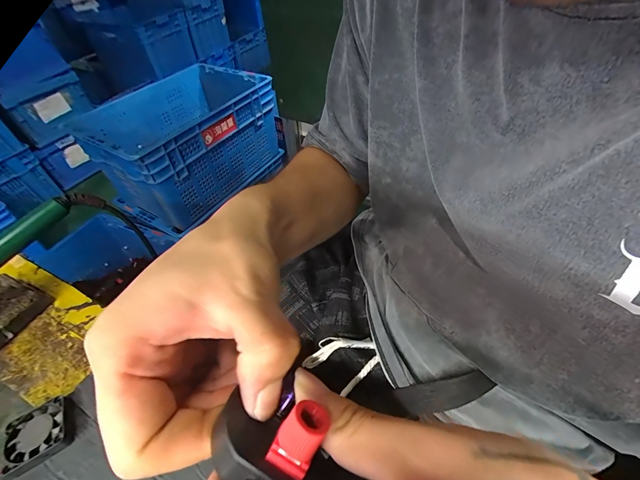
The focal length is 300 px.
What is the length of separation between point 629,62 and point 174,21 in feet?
7.27

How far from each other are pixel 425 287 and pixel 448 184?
0.10 m

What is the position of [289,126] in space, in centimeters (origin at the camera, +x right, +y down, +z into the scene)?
(-8.8, -33.3, 87.7)

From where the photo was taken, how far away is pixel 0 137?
1.26 meters

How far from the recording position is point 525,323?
0.750ft

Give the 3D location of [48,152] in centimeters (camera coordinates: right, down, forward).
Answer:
(-134.8, -43.4, 148.3)

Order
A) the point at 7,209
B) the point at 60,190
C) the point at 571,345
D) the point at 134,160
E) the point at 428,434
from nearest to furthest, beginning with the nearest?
the point at 428,434, the point at 571,345, the point at 134,160, the point at 7,209, the point at 60,190

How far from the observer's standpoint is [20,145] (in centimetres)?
135.2

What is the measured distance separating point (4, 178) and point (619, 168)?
1975 mm

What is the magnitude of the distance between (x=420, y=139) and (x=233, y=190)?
0.93m

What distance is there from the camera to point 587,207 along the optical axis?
0.16m

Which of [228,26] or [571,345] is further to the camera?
[228,26]

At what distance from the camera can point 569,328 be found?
20.0 centimetres

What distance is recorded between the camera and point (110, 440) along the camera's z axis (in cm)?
10.4

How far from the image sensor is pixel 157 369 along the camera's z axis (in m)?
0.12

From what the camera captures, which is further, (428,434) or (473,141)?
(473,141)

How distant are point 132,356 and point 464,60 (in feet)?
0.78

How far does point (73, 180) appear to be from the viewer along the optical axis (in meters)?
1.64

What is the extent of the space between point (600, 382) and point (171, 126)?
1.36m

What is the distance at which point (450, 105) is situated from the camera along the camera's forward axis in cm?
21.7

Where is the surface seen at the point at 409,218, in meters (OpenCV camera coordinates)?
(0.091, -0.022, 0.303)

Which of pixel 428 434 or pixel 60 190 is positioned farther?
pixel 60 190

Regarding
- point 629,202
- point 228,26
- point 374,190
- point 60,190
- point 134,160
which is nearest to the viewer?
point 629,202
